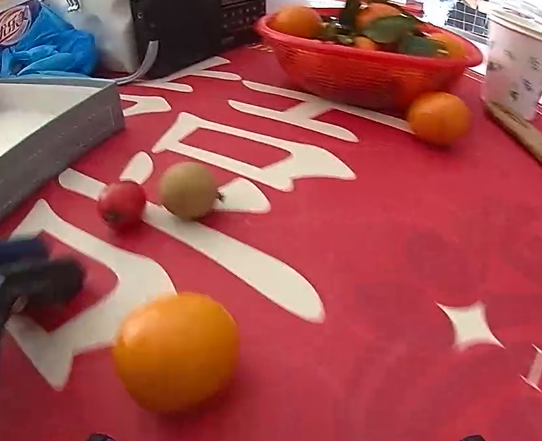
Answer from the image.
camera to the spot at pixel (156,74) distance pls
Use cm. 33.8 cm
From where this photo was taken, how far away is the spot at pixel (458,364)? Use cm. 12.3 cm
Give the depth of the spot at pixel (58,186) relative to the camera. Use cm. 21.9 cm
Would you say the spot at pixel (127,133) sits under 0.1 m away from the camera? no
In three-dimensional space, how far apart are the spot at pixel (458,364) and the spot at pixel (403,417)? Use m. 0.031 m
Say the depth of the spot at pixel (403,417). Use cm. 10.9 cm
